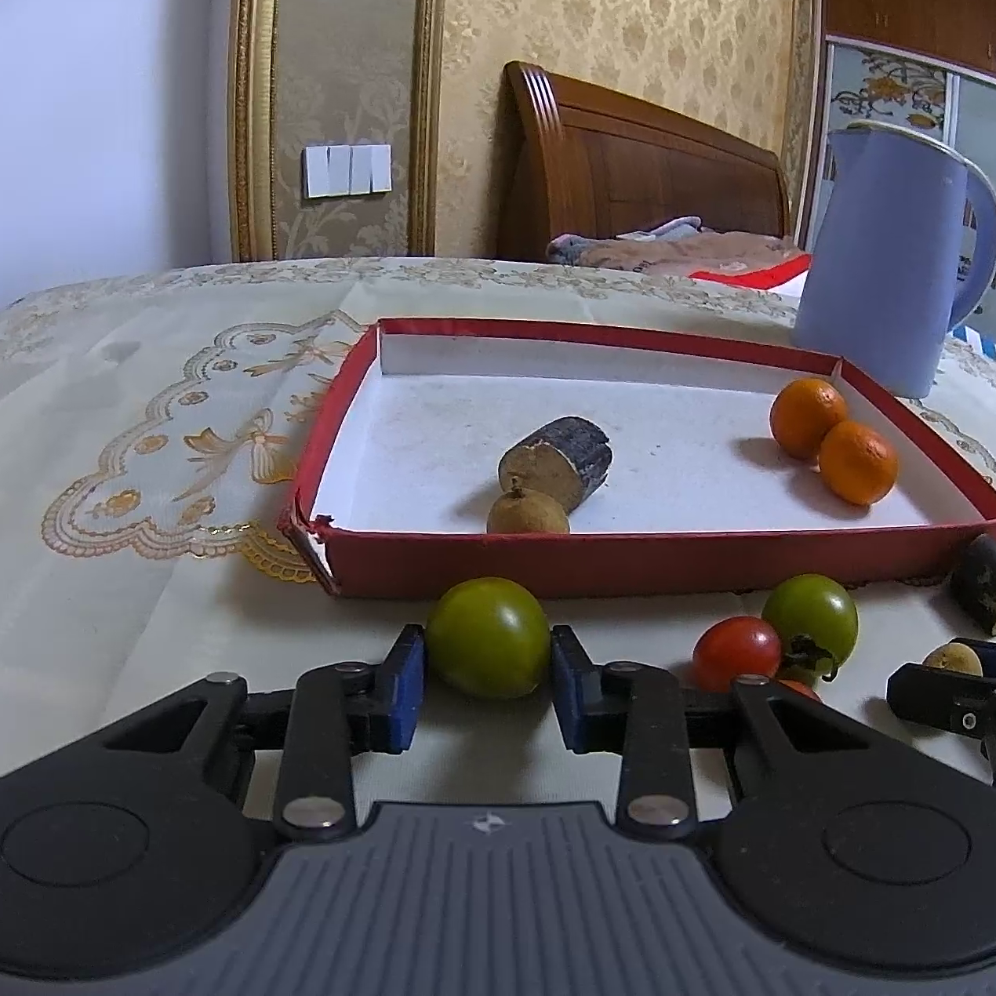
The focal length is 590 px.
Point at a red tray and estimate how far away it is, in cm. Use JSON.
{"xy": [699, 505], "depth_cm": 25.0}
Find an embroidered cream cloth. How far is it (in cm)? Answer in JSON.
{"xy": [110, 434], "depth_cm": 27.5}
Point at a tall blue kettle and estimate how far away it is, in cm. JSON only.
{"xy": [882, 292], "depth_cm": 39.1}
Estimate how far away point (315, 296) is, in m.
0.486
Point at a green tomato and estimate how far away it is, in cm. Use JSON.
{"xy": [485, 629], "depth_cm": 14.0}
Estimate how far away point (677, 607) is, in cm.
19.5
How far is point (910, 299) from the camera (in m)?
0.382
